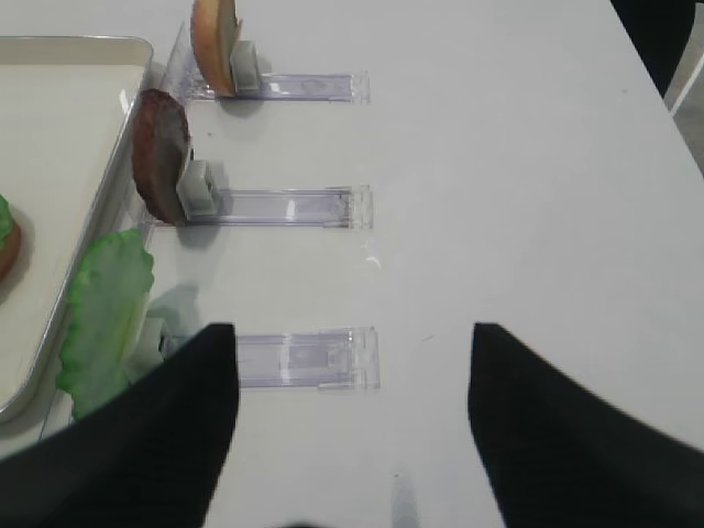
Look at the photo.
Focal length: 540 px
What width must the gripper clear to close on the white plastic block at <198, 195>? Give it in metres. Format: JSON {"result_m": 0.028}
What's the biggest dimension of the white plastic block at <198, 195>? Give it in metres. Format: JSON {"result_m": 0.040}
